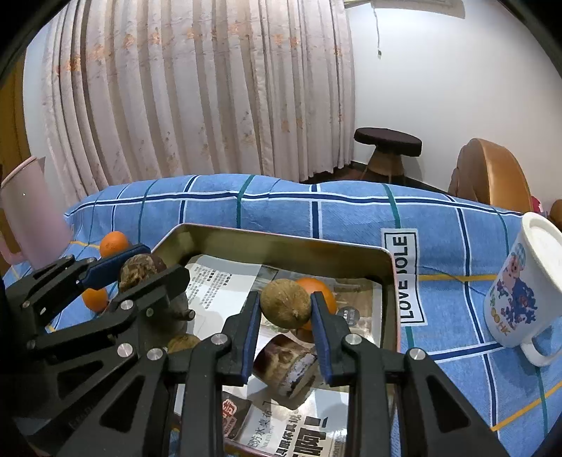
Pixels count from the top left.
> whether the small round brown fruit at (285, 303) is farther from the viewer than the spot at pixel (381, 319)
no
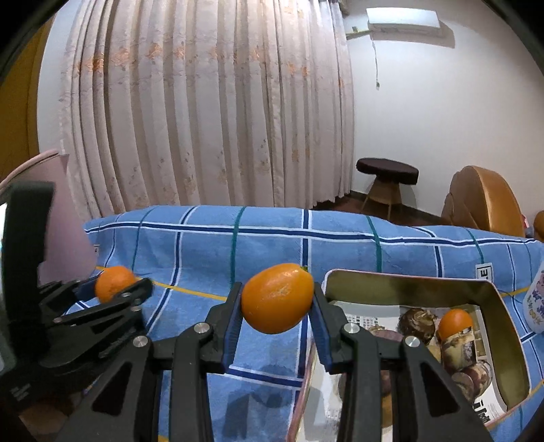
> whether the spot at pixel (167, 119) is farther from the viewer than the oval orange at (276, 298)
yes
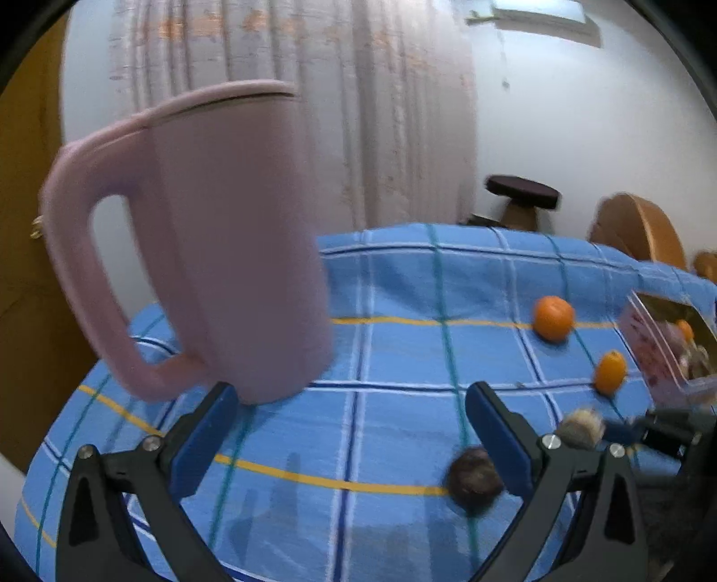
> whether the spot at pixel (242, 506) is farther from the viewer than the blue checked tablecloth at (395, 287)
no
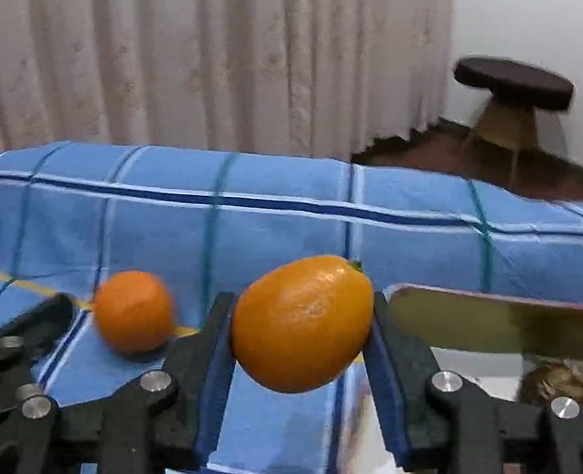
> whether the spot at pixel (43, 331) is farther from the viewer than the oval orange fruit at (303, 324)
yes
